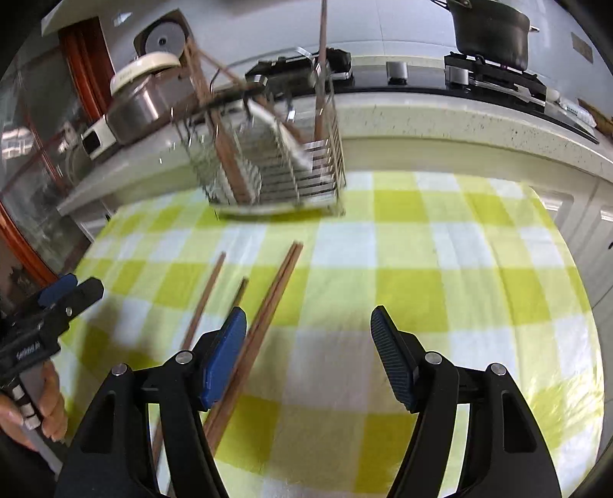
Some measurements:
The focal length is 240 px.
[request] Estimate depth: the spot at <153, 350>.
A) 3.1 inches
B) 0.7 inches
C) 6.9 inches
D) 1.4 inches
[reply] C) 6.9 inches
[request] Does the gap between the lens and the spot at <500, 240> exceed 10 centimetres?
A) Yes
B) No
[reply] A) Yes
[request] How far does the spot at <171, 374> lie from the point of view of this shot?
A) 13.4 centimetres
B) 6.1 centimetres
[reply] B) 6.1 centimetres
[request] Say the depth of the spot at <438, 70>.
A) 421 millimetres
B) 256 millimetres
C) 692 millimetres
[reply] A) 421 millimetres
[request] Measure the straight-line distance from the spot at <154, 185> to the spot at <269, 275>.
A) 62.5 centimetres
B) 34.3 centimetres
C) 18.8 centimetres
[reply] B) 34.3 centimetres
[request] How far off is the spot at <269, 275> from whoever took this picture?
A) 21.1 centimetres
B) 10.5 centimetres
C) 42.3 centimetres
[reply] A) 21.1 centimetres
